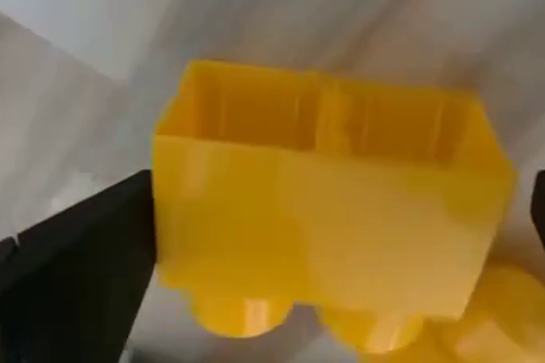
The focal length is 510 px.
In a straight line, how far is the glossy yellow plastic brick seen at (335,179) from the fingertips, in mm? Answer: 24
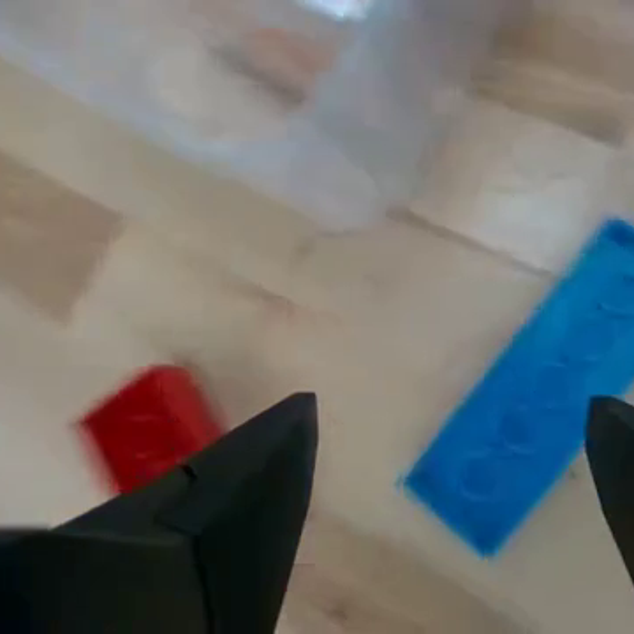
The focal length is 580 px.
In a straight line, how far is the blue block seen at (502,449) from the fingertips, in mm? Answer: 55
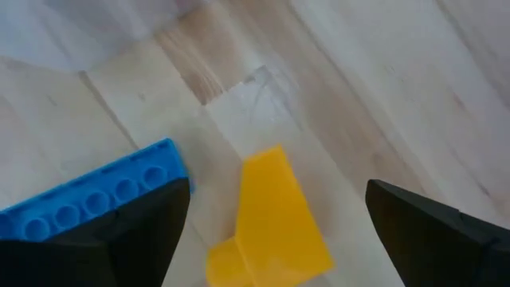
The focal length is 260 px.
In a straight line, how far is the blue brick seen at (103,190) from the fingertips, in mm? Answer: 92
